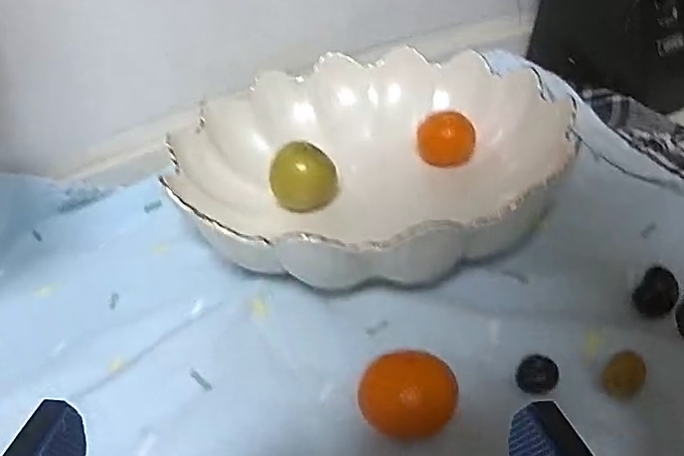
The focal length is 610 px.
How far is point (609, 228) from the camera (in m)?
0.362
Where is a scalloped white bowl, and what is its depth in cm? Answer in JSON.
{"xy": [360, 119], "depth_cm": 50.9}
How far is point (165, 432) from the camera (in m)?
0.301
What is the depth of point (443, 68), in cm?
49.0
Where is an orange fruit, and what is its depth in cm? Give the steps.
Pixel: (404, 389)
Edges: (358, 395), (457, 395)
Apparent size = 457 - 358 = 99 px
Actual size ≈ 4.5 cm
Depth = focal length * actual size / apparent size = 610 * 4.5 / 99 = 27.7 cm
